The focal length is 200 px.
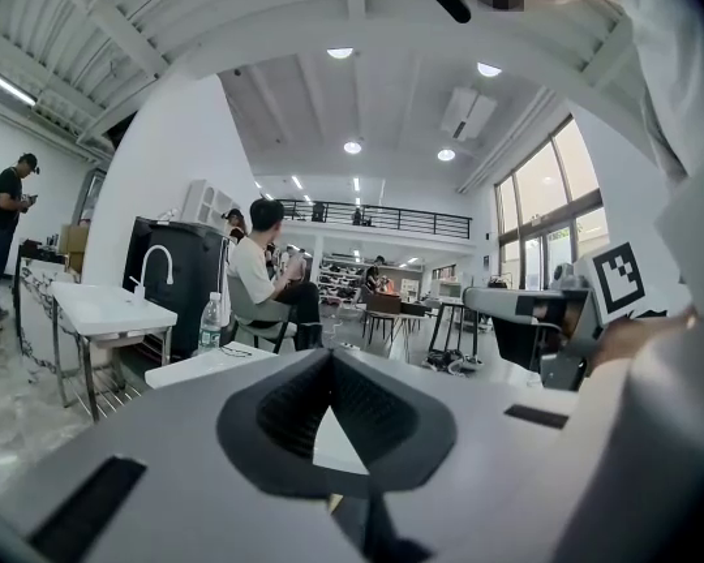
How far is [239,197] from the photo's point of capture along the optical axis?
300.4 cm

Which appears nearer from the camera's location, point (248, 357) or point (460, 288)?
point (248, 357)

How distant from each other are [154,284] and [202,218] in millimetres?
1515

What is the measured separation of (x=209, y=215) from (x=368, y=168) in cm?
544.9

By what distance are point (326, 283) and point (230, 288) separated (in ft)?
16.52

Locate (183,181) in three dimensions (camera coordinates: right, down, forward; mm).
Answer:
(-2109, -1216, 1739)

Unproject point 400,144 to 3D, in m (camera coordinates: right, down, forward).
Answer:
(1.707, -4.412, 5.454)

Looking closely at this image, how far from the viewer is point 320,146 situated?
18.522 feet

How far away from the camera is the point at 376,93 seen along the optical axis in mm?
3891

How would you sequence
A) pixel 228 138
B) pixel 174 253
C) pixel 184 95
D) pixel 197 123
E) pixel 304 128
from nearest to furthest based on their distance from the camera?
pixel 174 253
pixel 184 95
pixel 197 123
pixel 228 138
pixel 304 128

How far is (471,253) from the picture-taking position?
6251 millimetres

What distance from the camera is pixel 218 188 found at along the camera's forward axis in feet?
7.30

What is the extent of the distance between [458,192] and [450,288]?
5542 mm

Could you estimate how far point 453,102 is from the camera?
3472mm

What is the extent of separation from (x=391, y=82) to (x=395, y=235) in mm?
4375

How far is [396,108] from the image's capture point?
4314 mm

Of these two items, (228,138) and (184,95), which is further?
(228,138)

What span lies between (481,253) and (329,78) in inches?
266.97

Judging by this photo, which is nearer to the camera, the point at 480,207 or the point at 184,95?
the point at 184,95

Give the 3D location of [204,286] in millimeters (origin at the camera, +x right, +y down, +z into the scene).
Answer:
(-1026, 57, 1155)

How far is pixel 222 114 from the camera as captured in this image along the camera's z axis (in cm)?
195.2

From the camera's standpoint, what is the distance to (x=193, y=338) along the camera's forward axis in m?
1.10

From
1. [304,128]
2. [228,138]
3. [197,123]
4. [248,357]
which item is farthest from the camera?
[304,128]
